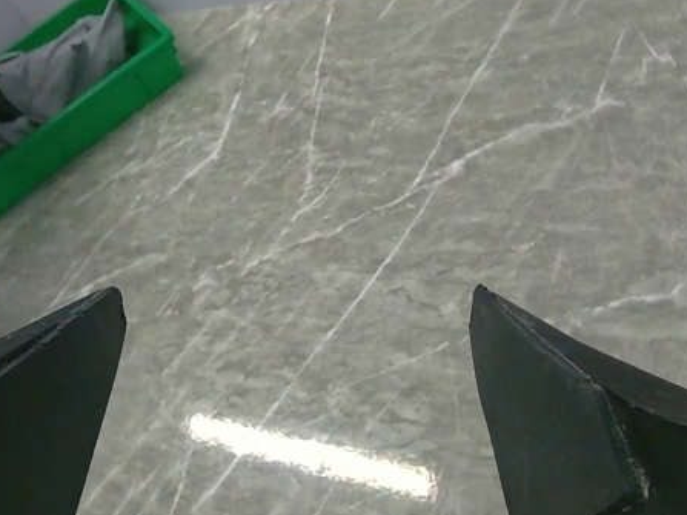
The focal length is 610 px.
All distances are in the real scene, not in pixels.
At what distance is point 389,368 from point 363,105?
288 mm

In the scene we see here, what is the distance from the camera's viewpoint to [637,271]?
17.43 inches

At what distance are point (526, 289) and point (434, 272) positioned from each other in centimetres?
7.2

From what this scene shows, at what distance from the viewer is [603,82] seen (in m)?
0.541

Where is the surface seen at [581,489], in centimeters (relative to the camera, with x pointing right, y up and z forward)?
(3.4, -3.3, 8.9)

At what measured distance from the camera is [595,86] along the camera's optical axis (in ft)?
1.777

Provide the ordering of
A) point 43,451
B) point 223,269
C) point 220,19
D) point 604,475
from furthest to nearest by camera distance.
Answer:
point 220,19, point 223,269, point 43,451, point 604,475

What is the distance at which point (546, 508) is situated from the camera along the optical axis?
0.102 meters

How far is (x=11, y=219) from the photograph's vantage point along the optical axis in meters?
0.699

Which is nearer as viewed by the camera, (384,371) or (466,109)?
(384,371)

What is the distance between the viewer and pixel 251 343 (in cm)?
50.8

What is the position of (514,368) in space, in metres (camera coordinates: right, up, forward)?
(0.032, -0.021, 0.117)

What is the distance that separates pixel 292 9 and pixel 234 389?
1.626 ft

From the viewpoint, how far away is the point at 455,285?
0.480 meters

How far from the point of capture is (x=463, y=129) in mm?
560

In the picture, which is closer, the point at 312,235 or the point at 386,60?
the point at 312,235

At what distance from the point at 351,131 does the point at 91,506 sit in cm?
40.5

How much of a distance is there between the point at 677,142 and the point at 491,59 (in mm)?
194

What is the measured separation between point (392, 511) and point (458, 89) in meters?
0.386

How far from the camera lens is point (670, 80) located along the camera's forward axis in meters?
0.521

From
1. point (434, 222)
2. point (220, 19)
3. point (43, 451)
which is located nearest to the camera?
point (43, 451)

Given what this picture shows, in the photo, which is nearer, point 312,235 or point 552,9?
point 312,235

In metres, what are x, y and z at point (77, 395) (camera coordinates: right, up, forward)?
(-0.053, -0.028, 0.120)
